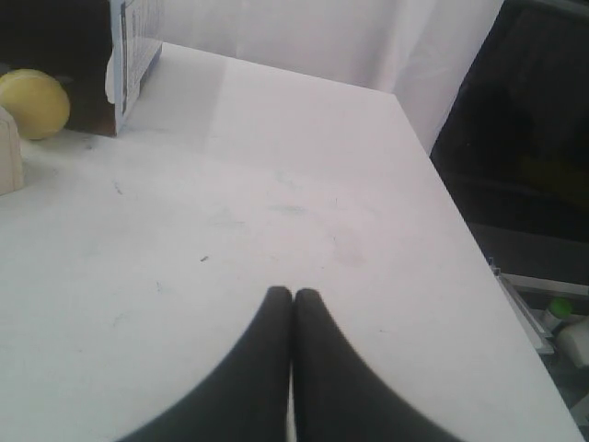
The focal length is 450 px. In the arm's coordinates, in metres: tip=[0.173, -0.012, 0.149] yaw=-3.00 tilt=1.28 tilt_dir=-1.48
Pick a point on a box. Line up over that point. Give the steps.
Box: pixel (98, 46)
Going straight down, the gripper lands: below the image
Error right in the image ~ -0.156 m
Error up in the image ~ 0.316 m
Image right, in the arm's axes = (cos(yaw), sin(yaw)) = (cos(-3.00), sin(-3.00)) = (-0.990, -0.141)
Image up, in the arm's axes = (-sin(yaw), cos(yaw)) = (0.141, -0.990)
Move = error right * image right + error up * image up = -0.156 * (-0.990, -0.141) + 0.316 * (0.141, -0.990) = (0.199, -0.291) m
Target = tip + move = (0.173, -0.012) + (0.199, -0.291) = (0.372, -0.303) m
Distance to move = sqrt(0.199**2 + (-0.291)**2) = 0.353 m
Lined up before the move (within 0.02 m)? 0.353 >= 0.02, so no
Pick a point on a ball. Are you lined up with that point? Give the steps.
Ball: pixel (33, 97)
Going straight down, the gripper lands: below the image
Error right in the image ~ -0.199 m
Error up in the image ~ 0.278 m
Image right, in the arm's axes = (cos(yaw), sin(yaw)) = (cos(-3.00), sin(-3.00)) = (-0.990, -0.141)
Image up, in the arm's axes = (-sin(yaw), cos(yaw)) = (0.141, -0.990)
Move = error right * image right + error up * image up = -0.199 * (-0.990, -0.141) + 0.278 * (0.141, -0.990) = (0.236, -0.247) m
Target = tip + move = (0.173, -0.012) + (0.236, -0.247) = (0.409, -0.259) m
Distance to move = sqrt(0.236**2 + (-0.247)**2) = 0.342 m
Lined up (within 0.02 m)? 0.342 >= 0.02, so no
